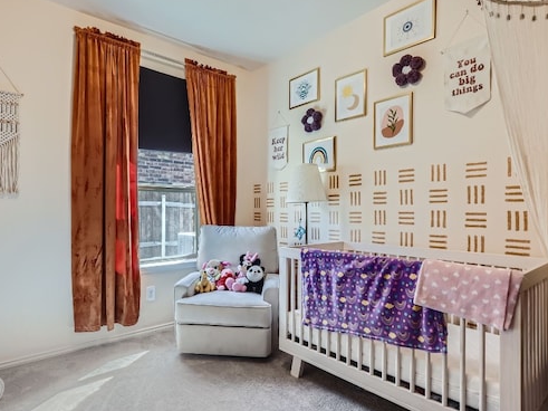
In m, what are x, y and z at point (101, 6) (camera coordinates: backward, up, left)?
(-2.32, 1.39, 1.21)

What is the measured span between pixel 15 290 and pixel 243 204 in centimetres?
196

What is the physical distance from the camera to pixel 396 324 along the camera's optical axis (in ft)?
5.21

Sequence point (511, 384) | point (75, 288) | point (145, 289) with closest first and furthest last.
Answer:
1. point (511, 384)
2. point (75, 288)
3. point (145, 289)

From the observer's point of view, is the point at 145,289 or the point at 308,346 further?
the point at 145,289

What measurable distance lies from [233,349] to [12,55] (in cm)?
240

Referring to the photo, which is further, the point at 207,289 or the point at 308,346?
the point at 207,289

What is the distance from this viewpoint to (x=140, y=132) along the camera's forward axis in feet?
9.01

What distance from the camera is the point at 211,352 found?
7.48 ft

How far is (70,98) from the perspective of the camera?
236 centimetres

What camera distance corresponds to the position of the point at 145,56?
2757 millimetres

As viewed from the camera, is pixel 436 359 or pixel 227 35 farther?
pixel 227 35

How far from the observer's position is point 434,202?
7.17 feet

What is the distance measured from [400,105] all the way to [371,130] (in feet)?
0.84

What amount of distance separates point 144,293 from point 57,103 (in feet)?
5.15

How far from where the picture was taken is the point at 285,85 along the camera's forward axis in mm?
3166

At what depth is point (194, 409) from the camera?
1723 millimetres

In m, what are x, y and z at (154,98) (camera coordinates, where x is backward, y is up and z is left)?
(-2.83, 0.90, 1.01)

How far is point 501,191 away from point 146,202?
8.21ft

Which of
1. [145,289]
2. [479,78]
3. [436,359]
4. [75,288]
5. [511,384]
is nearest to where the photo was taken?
[511,384]

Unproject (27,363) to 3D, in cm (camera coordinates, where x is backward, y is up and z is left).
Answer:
(-216, -103, 162)

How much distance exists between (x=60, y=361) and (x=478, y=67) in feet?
10.3

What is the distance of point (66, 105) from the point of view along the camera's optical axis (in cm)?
234
